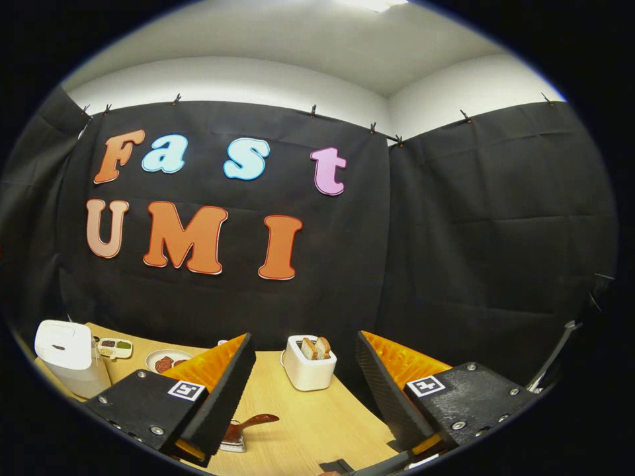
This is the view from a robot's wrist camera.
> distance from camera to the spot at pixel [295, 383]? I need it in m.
0.514
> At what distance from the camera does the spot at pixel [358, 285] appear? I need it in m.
1.021
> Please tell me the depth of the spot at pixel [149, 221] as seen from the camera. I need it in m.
0.708
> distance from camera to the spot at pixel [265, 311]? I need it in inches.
34.0
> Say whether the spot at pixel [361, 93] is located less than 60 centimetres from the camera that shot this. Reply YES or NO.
NO.
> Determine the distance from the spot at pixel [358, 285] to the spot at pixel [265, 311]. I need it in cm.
46.9
